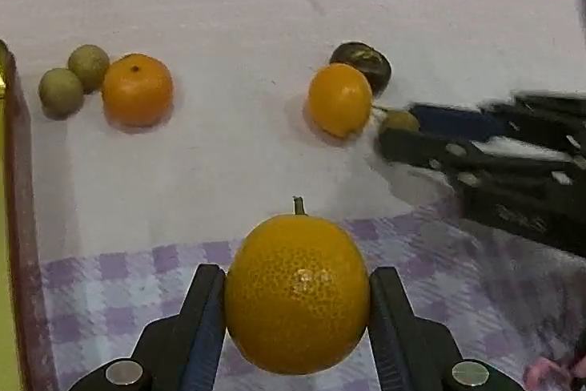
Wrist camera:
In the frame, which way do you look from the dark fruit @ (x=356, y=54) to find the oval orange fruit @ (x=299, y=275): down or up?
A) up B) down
B) down
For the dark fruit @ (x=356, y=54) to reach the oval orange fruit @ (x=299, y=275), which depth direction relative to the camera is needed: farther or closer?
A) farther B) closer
B) closer
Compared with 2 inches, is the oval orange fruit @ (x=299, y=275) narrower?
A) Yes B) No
A) Yes
